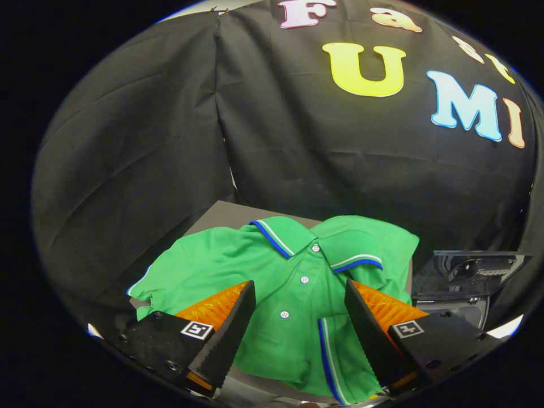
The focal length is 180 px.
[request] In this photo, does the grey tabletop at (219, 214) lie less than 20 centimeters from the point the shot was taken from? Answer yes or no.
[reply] no
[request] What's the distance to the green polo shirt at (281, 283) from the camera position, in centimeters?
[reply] 17.4
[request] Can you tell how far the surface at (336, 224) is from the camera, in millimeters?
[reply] 234
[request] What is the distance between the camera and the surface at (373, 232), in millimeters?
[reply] 213
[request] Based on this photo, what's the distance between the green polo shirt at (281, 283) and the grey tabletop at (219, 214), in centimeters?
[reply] 19.7
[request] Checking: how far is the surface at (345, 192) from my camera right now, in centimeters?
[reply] 76.6
